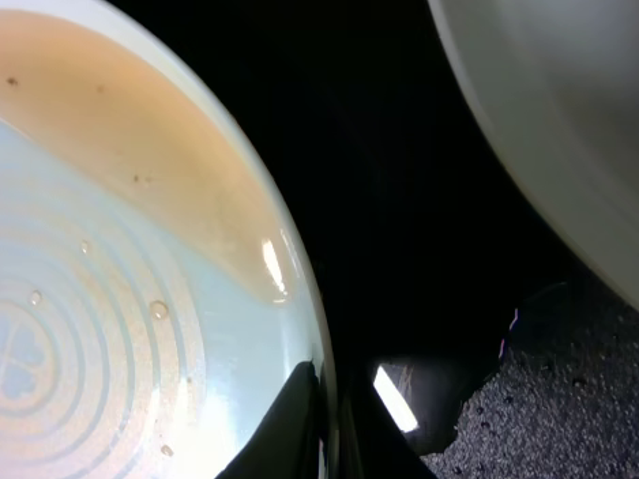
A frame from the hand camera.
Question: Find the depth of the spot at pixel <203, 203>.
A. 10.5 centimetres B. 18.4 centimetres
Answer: A

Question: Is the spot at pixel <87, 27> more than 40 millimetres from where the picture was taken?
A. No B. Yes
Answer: B

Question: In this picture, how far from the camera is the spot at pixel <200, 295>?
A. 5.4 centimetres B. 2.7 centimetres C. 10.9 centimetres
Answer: C

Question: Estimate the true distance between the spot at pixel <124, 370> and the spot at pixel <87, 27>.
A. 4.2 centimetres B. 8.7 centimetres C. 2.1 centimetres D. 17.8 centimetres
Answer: B

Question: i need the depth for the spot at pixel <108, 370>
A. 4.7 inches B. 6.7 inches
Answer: A

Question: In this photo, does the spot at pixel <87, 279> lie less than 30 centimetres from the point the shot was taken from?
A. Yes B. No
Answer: A

